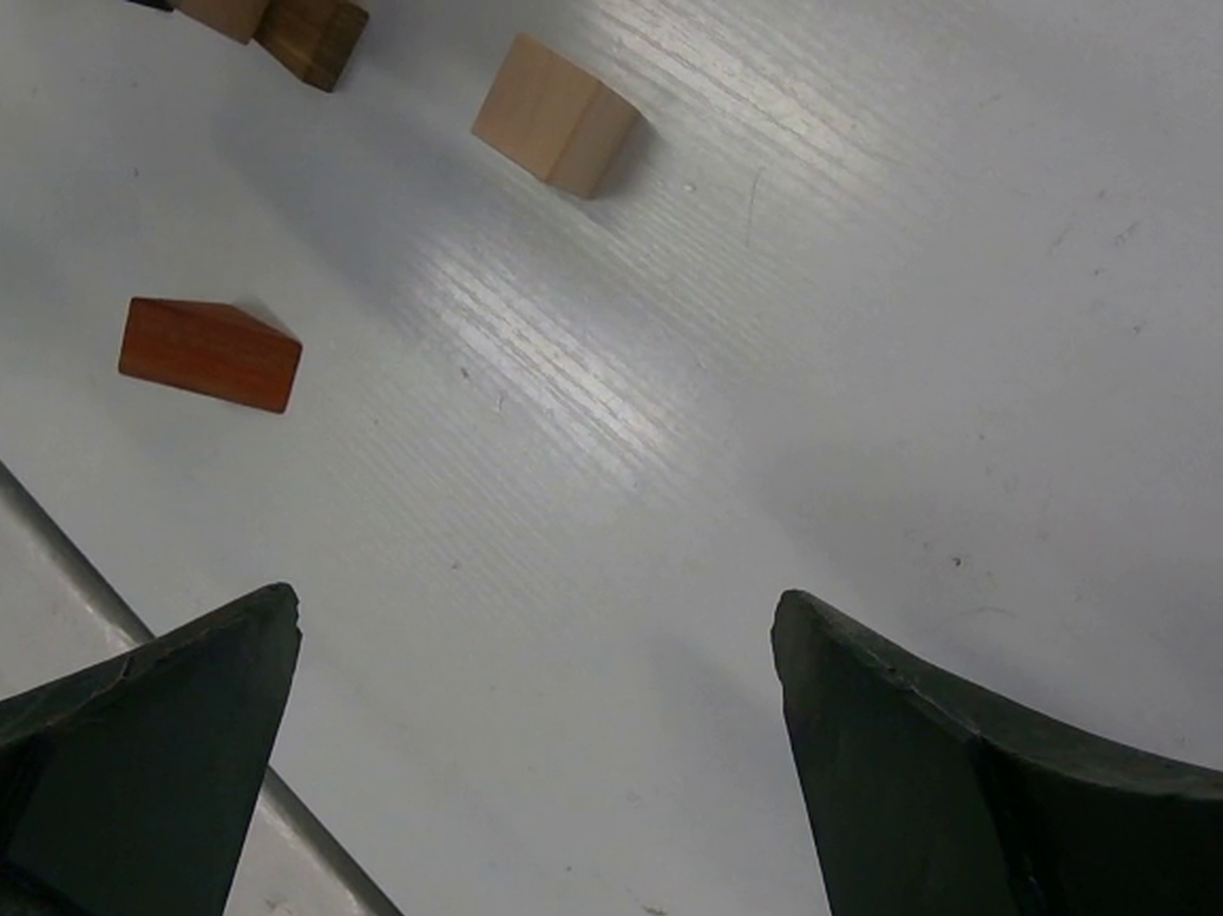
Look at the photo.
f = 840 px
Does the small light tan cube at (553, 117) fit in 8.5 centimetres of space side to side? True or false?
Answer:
true
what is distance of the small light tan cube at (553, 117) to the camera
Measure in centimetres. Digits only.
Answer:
22.3
